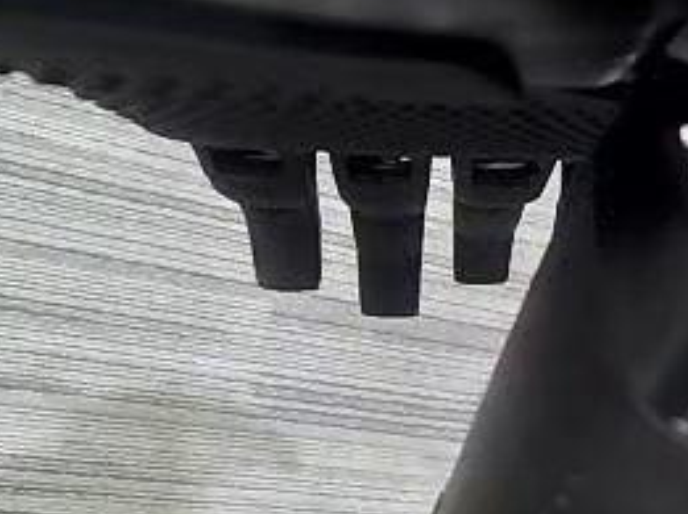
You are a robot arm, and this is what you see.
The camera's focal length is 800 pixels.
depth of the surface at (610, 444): 7 cm
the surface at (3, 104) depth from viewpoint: 59 cm
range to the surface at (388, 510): 58 cm
